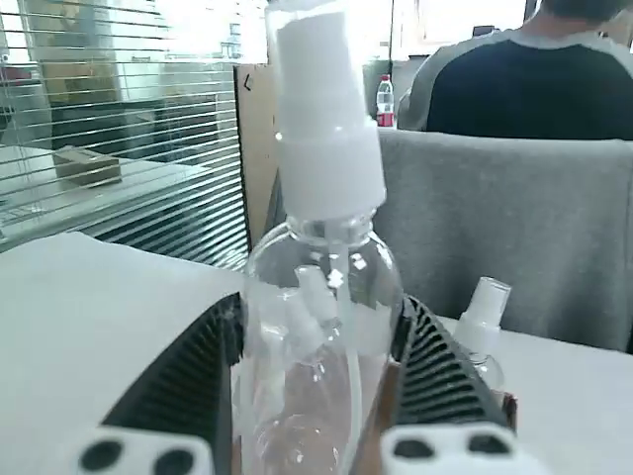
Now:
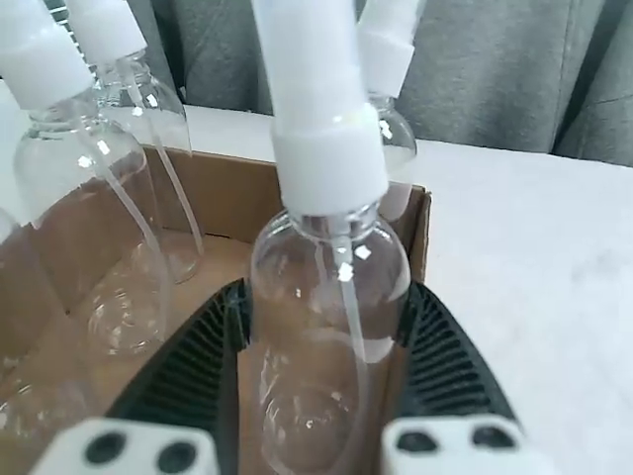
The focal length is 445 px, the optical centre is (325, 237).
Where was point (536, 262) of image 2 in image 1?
[600, 457]
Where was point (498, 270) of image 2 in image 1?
[569, 461]
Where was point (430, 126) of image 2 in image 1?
[514, 320]
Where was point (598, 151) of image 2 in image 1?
out of view
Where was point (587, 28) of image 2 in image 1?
out of view
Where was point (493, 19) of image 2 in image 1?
[559, 249]
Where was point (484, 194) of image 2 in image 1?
[560, 388]
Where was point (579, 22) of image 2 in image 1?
out of view
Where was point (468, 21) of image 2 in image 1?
[539, 249]
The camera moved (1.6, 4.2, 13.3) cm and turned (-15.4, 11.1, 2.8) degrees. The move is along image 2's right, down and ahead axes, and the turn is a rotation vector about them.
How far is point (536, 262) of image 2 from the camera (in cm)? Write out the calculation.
In image 1: (600, 457)
Lens distortion: small
With the camera's turn undone = (600, 457) rotated by (15.4, -11.1, -2.8) degrees = (482, 301)
Shift in x = 482 − 536 = -54 px
Pixels from centre = 482 − 325 = 157 px
Depth = (focal length × move right − pixels from centre × move ahead) / shift = (445 × 1.6 − 157 × 13.3) / (-54) = (712 − 2088.1) / (-54) = -1376.1 / (-54) = 25.5 cm
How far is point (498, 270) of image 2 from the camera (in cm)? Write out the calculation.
In image 1: (569, 461)
Lens distortion: small
With the camera's turn undone = (569, 461) rotated by (15.4, -11.1, -2.8) degrees = (458, 307)
Shift in x = 458 − 498 = -40 px
Pixels from centre = 458 − 325 = 133 px
Depth = (focal length × move right − pixels from centre × move ahead) / shift = (445 × 1.6 − 133 × 13.3) / (-40) = (712 − 1768.9) / (-40) = -1056.9 / (-40) = 26.4 cm
